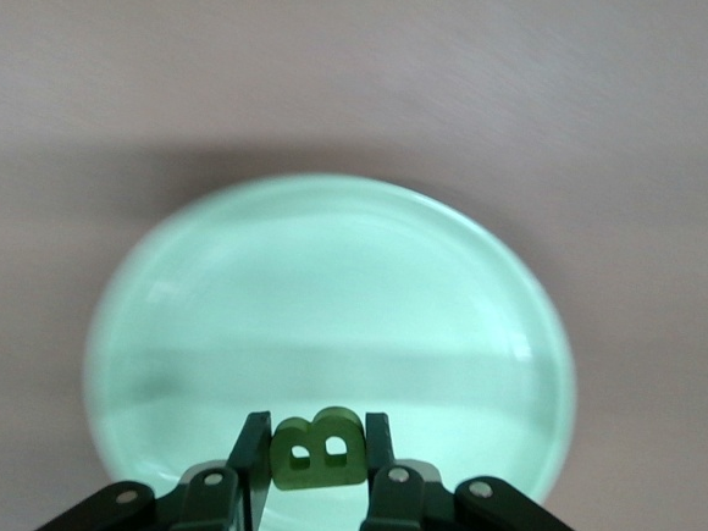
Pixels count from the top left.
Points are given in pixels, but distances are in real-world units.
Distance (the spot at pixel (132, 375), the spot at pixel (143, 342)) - 0.6 inches
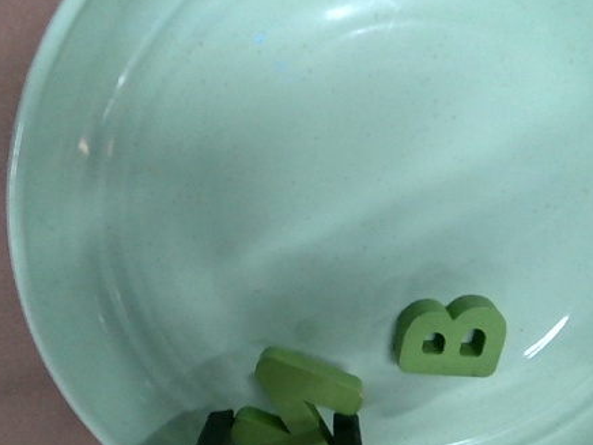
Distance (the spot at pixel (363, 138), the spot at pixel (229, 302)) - 2.4 inches
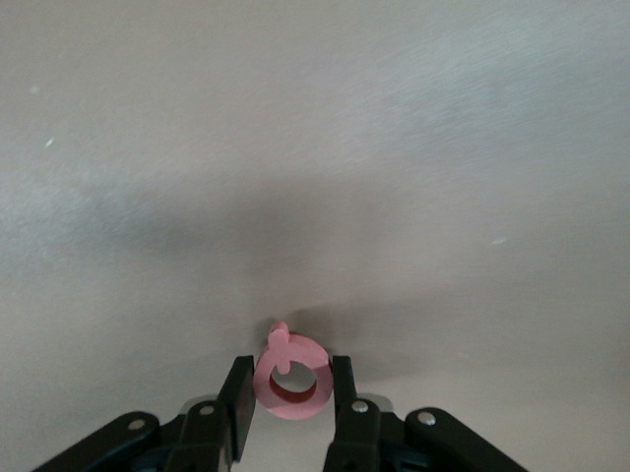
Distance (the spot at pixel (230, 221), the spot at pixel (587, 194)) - 5.8 inches
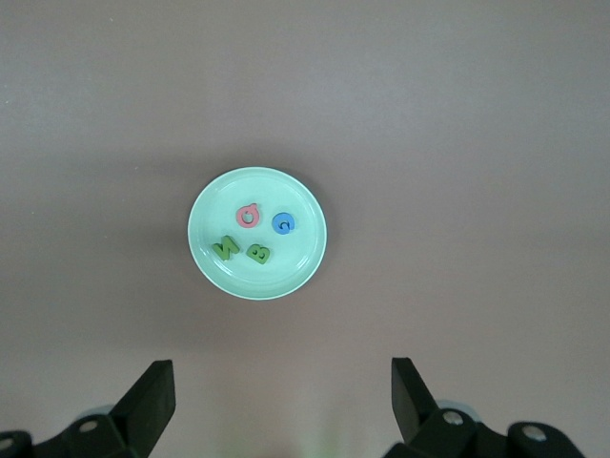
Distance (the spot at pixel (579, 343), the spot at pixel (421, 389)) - 26.0 inches
